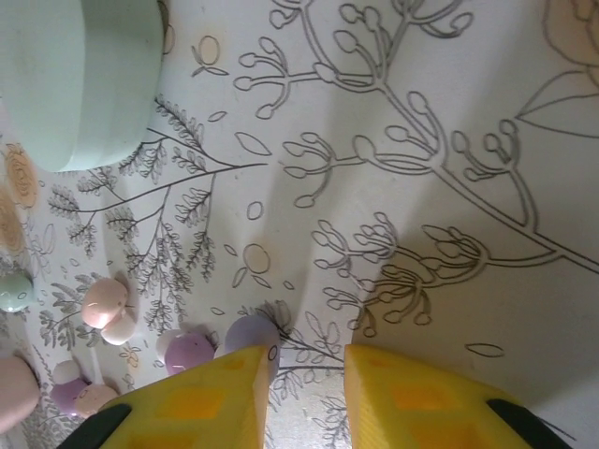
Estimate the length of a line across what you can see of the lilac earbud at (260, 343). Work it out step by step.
Actual size ~ 1.6 cm
Edge pixels: (231, 326), (279, 355)
Size in pixels = sqrt((279 - 231)**2 + (355 - 326)**2) = 56 px
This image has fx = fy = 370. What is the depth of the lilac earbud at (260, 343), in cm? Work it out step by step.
Depth = focal length * actual size / size in pixels = 370 * 1.6 / 56 = 10.6 cm
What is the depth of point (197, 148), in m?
0.10
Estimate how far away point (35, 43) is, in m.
0.08
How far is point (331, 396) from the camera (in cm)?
10.0
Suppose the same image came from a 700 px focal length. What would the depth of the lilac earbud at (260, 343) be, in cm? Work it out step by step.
Depth = focal length * actual size / size in pixels = 700 * 1.6 / 56 = 20.0 cm
